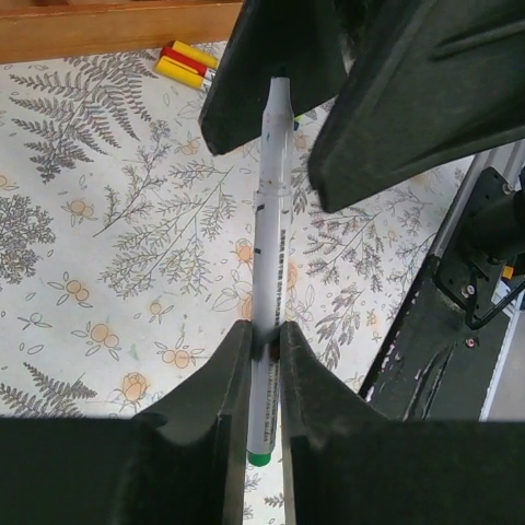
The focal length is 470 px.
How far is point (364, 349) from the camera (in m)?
0.423
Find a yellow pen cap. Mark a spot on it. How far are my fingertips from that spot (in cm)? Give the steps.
Where the fingertips would meet: pixel (265, 328), depth ≈ 14.9 cm
Yellow pen cap: pixel (166, 68), depth ≈ 40.7 cm
Forward = object depth − fingertip depth = 40.7 − 14.9 = 25.8 cm
Right of the fingertips ≈ -9.0 cm
Down from the fingertips ≈ -19.2 cm
Straight-line distance = √(forward² + right² + down²) = √(25.8² + (-9.0)² + (-19.2)²) = 33.4 cm
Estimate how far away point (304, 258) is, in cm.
42.3
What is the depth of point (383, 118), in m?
0.092
